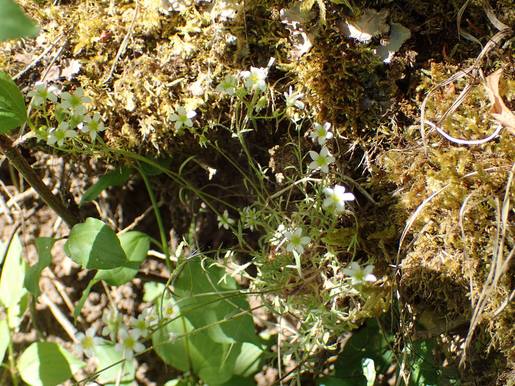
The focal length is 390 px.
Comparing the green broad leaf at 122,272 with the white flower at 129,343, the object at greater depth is the green broad leaf.
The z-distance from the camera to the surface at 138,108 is 16.7 cm.
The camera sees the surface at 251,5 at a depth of 15.4 cm.
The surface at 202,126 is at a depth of 16.8 cm.
